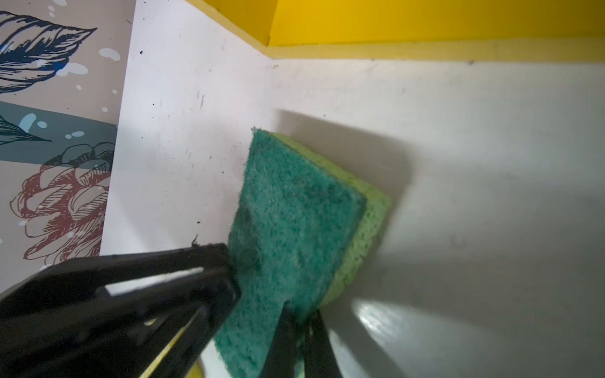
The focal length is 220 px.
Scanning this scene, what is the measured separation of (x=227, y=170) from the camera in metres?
0.156

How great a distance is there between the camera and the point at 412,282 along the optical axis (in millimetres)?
81

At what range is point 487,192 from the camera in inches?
2.69

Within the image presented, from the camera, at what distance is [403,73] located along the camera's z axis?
8.4 cm

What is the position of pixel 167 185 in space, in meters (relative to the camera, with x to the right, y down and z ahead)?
(-0.139, -0.003, 0.223)

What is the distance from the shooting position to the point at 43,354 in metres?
0.062

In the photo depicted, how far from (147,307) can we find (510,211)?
0.396 ft

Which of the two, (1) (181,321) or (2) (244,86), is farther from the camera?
(2) (244,86)

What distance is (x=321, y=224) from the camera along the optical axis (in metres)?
0.081

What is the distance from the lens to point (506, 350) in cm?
6.5

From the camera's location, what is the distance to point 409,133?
82mm

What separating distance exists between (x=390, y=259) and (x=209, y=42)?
0.675ft

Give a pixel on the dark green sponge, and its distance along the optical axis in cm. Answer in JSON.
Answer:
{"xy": [293, 213], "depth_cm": 9.0}

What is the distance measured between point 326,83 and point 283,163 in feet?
0.145

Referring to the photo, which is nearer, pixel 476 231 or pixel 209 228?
pixel 476 231

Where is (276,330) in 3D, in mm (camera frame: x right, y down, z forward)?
(-9, 46, 76)

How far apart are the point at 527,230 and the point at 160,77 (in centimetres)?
32.4

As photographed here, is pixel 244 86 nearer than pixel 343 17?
No
